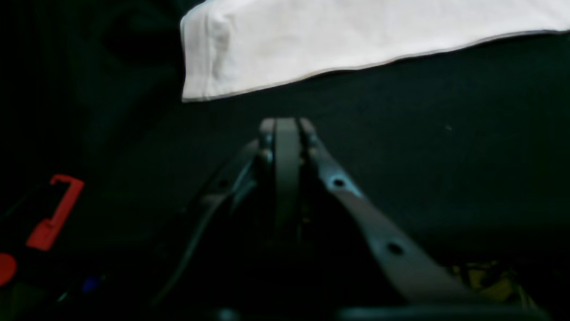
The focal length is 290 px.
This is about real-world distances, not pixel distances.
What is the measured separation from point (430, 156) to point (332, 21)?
11.3 centimetres

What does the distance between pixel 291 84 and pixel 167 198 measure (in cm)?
11.7

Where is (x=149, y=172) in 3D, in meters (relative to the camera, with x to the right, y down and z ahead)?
(-0.103, 0.009, 0.223)

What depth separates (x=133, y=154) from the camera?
9.33 inches

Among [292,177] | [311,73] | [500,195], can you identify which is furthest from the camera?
[311,73]

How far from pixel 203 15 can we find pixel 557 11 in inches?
8.69

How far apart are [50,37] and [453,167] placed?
12.12 inches

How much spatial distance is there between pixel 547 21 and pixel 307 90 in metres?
0.133

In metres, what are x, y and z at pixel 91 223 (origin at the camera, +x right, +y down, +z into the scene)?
(-0.149, 0.049, 0.226)

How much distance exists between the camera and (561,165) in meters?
0.135

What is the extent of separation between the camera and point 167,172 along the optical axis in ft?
0.707

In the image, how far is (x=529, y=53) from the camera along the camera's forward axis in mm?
153

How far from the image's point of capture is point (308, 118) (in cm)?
18.6

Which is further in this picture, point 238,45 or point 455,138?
point 238,45

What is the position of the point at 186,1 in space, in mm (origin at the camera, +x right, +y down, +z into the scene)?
(-93, -149, 271)

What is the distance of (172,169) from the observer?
215 mm

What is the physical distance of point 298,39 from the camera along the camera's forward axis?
206 mm

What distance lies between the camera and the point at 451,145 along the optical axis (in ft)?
0.506

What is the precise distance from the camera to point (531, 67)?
151mm

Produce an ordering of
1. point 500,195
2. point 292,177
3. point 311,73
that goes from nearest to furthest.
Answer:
point 292,177, point 500,195, point 311,73

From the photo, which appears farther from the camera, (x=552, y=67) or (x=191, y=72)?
(x=191, y=72)

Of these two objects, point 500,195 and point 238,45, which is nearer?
point 500,195
